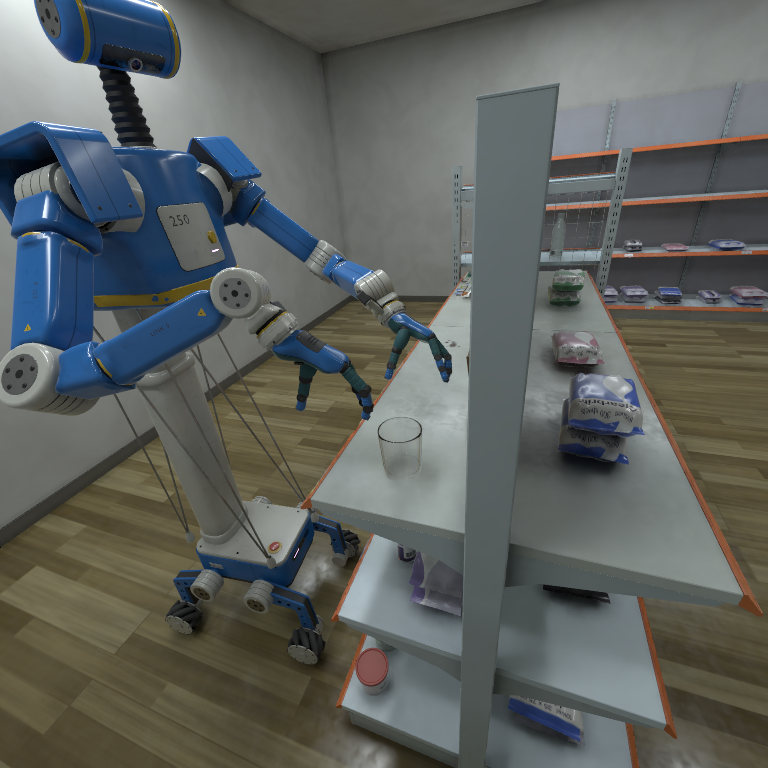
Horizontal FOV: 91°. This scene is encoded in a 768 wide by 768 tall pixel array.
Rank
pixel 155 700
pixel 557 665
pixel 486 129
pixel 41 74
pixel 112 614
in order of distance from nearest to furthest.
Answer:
pixel 486 129 → pixel 557 665 → pixel 155 700 → pixel 112 614 → pixel 41 74

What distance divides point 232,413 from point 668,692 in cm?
267.0

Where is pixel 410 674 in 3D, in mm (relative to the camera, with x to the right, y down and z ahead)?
(80, 872, 1118)

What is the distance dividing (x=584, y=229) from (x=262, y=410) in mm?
3707

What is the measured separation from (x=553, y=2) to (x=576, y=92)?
723 mm

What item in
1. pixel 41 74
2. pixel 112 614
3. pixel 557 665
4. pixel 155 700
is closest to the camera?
pixel 557 665

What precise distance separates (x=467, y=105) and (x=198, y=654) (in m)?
4.77

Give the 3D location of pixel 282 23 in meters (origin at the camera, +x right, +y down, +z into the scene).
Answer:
(-0.878, -3.118, 3.220)

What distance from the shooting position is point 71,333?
571mm

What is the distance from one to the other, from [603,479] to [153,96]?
317.4 cm

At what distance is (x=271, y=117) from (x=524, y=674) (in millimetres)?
4186

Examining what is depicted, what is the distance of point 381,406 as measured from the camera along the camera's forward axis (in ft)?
3.00

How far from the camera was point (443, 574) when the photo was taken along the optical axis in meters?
0.77

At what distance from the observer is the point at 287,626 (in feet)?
4.49

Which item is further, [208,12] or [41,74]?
[208,12]

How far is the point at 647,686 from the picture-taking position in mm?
666

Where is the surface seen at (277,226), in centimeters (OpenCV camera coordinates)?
(-29.2, -43.1, 102.0)

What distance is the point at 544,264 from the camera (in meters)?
2.02

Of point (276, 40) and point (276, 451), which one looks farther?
point (276, 40)

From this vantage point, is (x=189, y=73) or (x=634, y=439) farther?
(x=189, y=73)

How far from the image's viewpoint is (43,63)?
181.2 cm

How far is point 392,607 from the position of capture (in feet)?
2.72

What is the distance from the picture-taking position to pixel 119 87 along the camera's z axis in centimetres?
72.4
